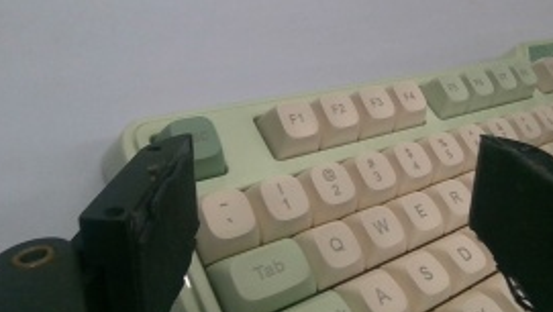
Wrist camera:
How far away does the spot at pixel (472, 86) sit from the point where this was shot?
20.1 centimetres
How far away does the spot at pixel (478, 268) sit from the point where this was shot?
14.2 centimetres
How far away does the spot at pixel (170, 37) sit from the point where this was shot?
22.7 centimetres
How far away does the spot at pixel (441, 162) sit from the point where this was shot?
16.6 centimetres
How far away does the spot at pixel (223, 39) sit from the point where this was shot?
23.9 centimetres
How far away does the spot at pixel (211, 282) sit from the point where this was shot?
12.1 centimetres
How far away does the spot at pixel (86, 78) sit from the point where this was shot?
19.4 centimetres
